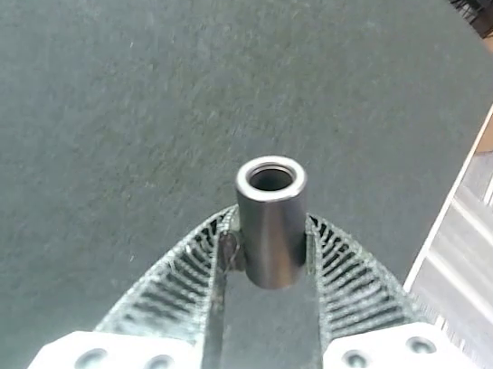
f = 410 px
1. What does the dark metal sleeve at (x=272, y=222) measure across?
1.8 centimetres
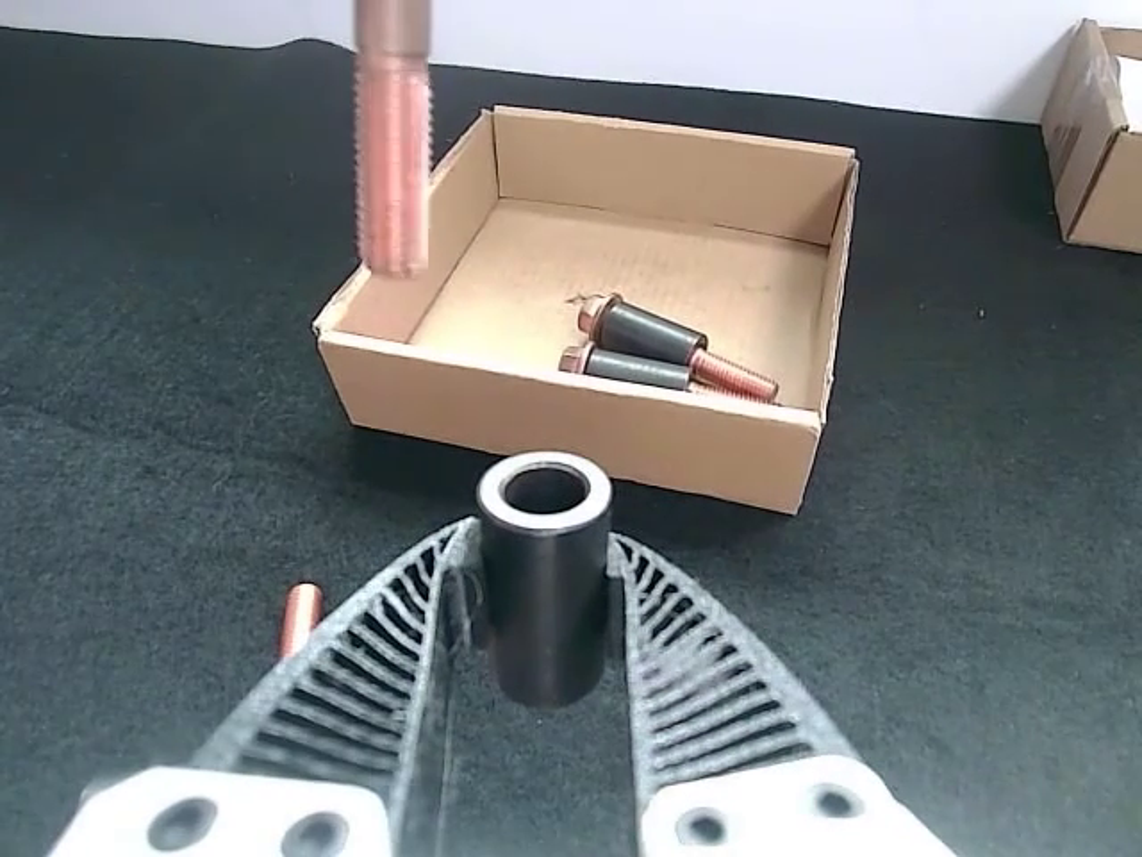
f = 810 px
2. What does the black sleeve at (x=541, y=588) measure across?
1.9 centimetres
